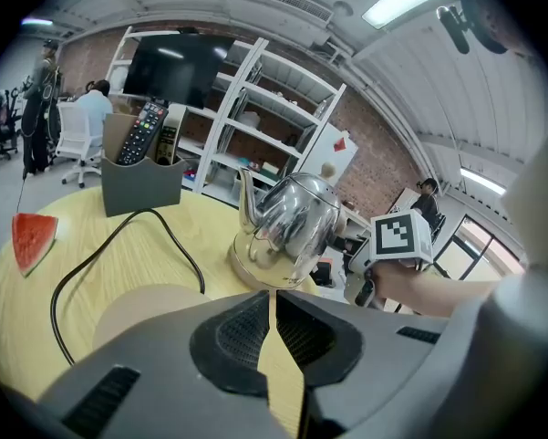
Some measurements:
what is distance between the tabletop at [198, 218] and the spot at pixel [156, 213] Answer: distance from the tabletop at [198, 218] to the spot at pixel [156, 213] is roughly 10 centimetres
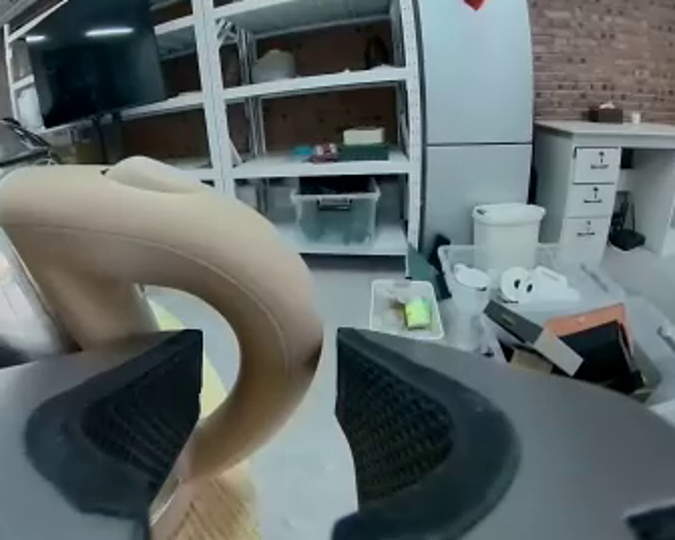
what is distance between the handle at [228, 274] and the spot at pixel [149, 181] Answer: distance from the handle at [228, 274] to the spot at pixel [149, 181] is roughly 3 centimetres
